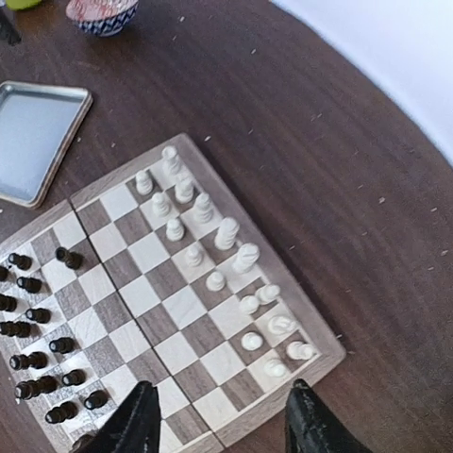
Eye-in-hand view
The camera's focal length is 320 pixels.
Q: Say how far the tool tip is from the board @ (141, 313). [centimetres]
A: 19.8 cm.
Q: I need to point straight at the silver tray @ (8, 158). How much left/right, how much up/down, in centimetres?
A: 27.0 cm to the left; 2.5 cm up.
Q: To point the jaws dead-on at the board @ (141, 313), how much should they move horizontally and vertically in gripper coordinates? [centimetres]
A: 7.0 cm to the left; 9.7 cm down.
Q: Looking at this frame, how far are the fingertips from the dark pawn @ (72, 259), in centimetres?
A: 23.4 cm.
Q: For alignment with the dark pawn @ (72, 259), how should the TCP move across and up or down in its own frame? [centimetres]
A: 13.8 cm to the left; 5.5 cm down.
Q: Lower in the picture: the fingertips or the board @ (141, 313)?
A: The fingertips.
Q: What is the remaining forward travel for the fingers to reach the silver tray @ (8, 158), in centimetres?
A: 29.0 cm.
